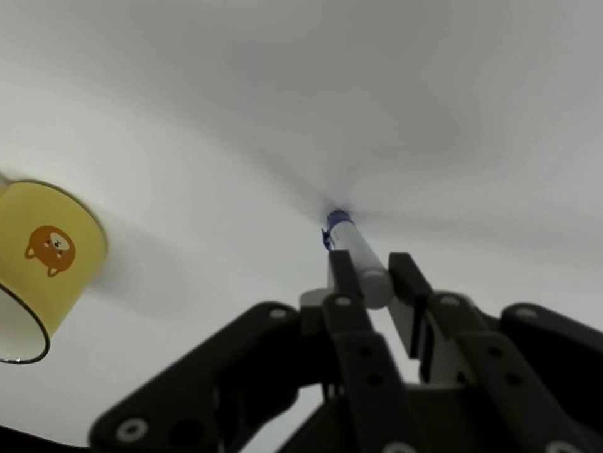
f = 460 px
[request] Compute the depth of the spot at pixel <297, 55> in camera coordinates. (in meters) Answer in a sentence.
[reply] The camera is separated from the spot at pixel <297, 55> by 0.225 meters.
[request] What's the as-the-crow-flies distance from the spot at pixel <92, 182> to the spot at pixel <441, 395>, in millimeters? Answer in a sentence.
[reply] The actual distance between the spot at pixel <92, 182> and the spot at pixel <441, 395> is close to 275 millimeters.
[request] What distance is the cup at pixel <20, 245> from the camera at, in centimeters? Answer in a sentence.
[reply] The cup at pixel <20, 245> lies at roughly 26.0 centimeters from the camera.
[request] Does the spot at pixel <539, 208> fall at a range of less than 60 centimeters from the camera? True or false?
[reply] True
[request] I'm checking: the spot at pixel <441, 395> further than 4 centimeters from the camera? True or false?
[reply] True
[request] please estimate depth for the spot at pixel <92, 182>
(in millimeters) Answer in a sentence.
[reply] The spot at pixel <92, 182> has a depth from the camera of 303 millimeters.
